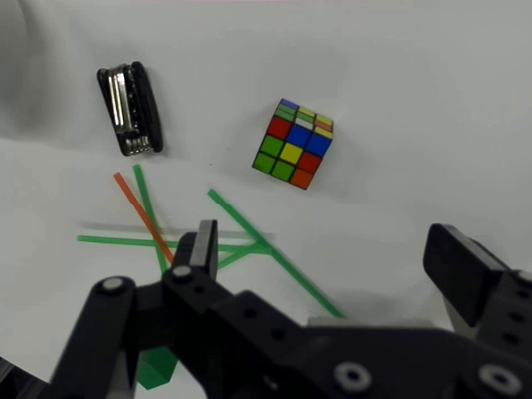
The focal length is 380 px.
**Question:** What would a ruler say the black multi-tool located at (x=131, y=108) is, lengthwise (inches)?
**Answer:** 3.4in

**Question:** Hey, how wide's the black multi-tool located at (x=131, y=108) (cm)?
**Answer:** 4.6cm

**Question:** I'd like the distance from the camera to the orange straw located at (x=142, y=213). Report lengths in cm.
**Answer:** 43.9cm

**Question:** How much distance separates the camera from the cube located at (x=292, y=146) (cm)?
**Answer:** 32.3cm

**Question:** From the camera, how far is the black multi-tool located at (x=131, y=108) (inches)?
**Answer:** 14.4in

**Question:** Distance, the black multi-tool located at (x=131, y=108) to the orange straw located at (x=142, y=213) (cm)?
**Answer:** 12.7cm

